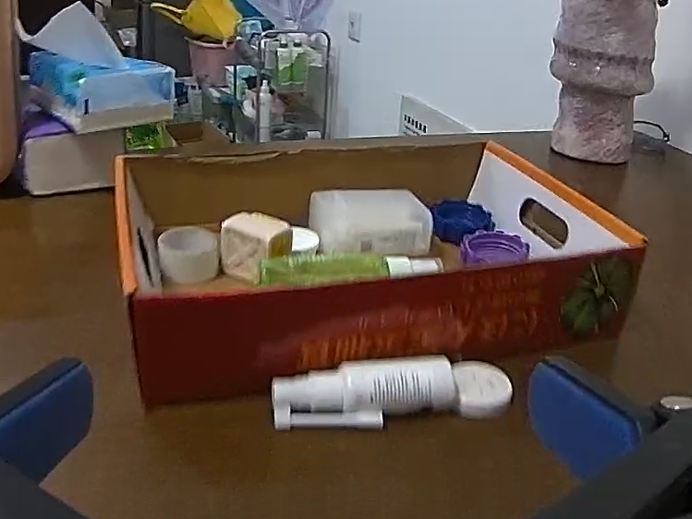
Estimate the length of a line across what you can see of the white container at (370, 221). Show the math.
Actual size ≈ 9.4 cm
Edges: (309, 223), (431, 223)
Size in pixels = 431 − 309 = 122 px
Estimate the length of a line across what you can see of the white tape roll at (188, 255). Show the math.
Actual size ≈ 4.4 cm
Edges: (157, 255), (219, 255)
Size in pixels = 219 − 157 = 62 px
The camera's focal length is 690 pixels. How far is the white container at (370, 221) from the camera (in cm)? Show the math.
Distance from the camera = focal length × actual size ÷ size in pixels = 690 × 9.4 ÷ 122 = 53.2 cm
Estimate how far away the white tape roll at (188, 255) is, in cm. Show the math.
Distance from the camera = focal length × actual size ÷ size in pixels = 690 × 4.4 ÷ 62 = 49.0 cm
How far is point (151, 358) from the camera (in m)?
0.337
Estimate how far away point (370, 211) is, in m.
0.525
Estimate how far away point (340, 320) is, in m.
0.362
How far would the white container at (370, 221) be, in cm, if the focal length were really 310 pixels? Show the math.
Distance from the camera = focal length × actual size ÷ size in pixels = 310 × 9.4 ÷ 122 = 23.9 cm
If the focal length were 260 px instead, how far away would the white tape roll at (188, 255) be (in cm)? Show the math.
Distance from the camera = focal length × actual size ÷ size in pixels = 260 × 4.4 ÷ 62 = 18.5 cm
